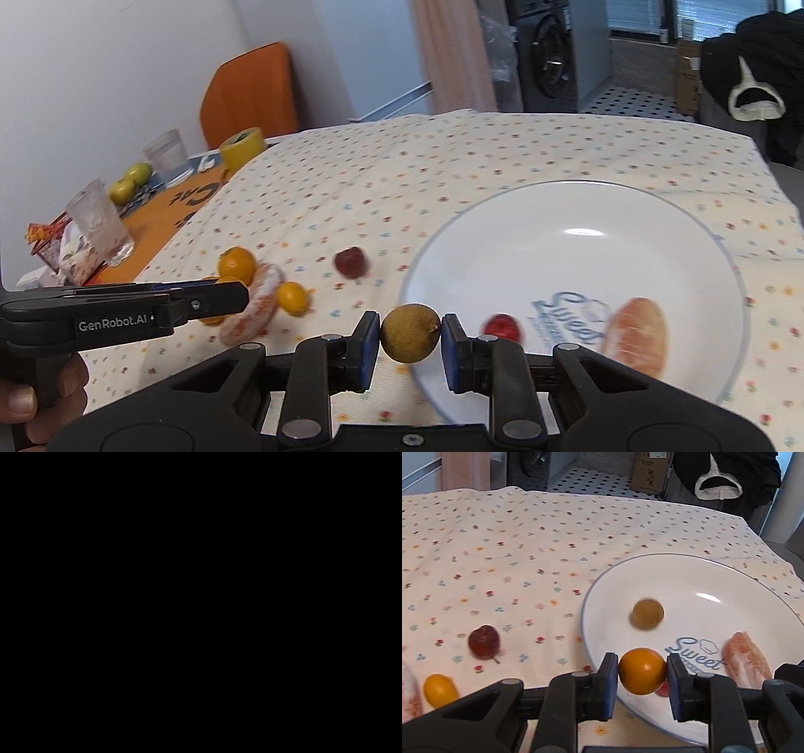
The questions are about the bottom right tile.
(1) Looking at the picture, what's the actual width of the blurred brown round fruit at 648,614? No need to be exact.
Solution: I'd put it at 1 inch.
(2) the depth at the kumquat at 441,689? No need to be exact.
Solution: It's 7 inches away.
